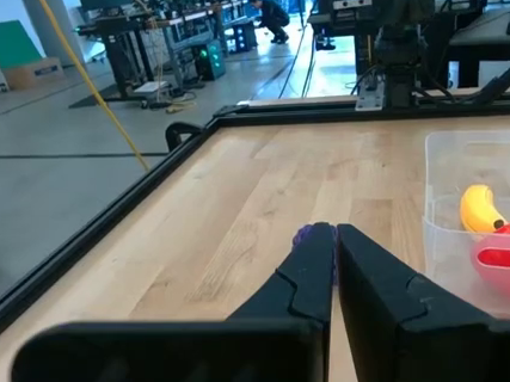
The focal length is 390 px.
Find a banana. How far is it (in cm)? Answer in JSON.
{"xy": [481, 216], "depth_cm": 36.6}
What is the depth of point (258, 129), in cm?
76.4
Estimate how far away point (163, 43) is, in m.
4.649
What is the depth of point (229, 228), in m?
0.462
